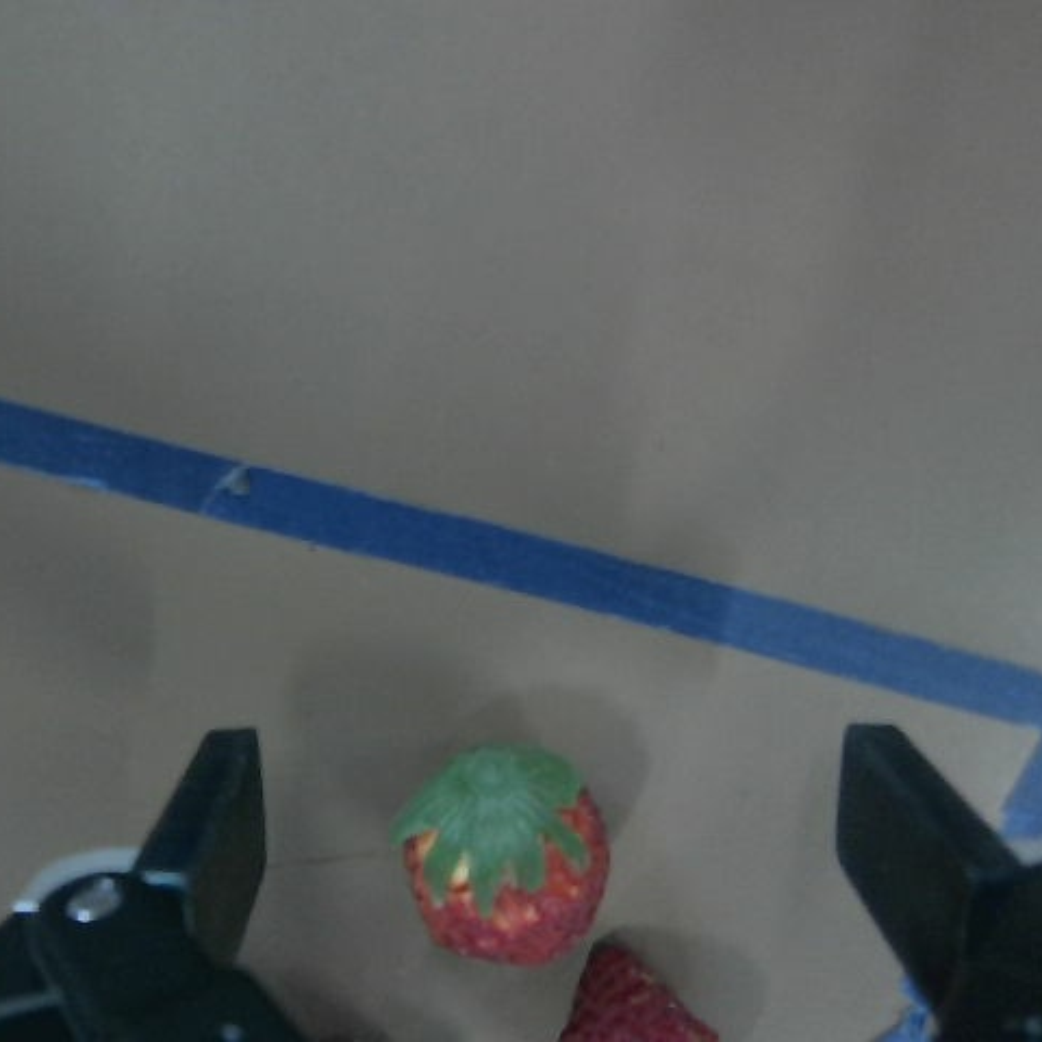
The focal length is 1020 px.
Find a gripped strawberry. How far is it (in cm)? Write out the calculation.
Pixel: (504, 836)
Edge pixels: (468, 752), (546, 961)
Apparent span = √((546 − 468)² + (961 − 752)²) = 223 px
True span ≈ 3.1 cm
Distance from the camera = focal length × true span ÷ apparent span = 1020 × 3.1 ÷ 223 = 14.2 cm
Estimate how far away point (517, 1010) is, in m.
0.182
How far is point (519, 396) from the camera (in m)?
0.142
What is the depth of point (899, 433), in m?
0.144
